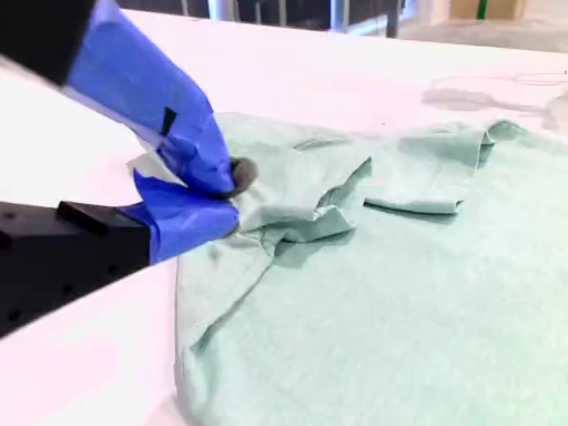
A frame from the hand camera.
Operator: Give the depth of the shirt @ (405, 321) relative to the camera. [centimetres] Leave out the unit.
Robot: 12.0
Operator: Camera-to-pixel (234, 60) range (centimetres)? Leave out the unit.
Robot: 34.2
Operator: What's the distance from my viewpoint to pixel (528, 127) (centimetres)? Leave out the unit.
Robot: 21.7
Operator: From the camera, how far is pixel (446, 169) (centimetres)? Leave out the unit.
Robot: 17.9
Operator: Relative to the camera, is pixel (413, 264) farther off than pixel (444, 385)?
Robot: Yes.
Operator: please estimate depth for pixel (253, 257)
[centimetres] Leave out the unit.
Robot: 13.9
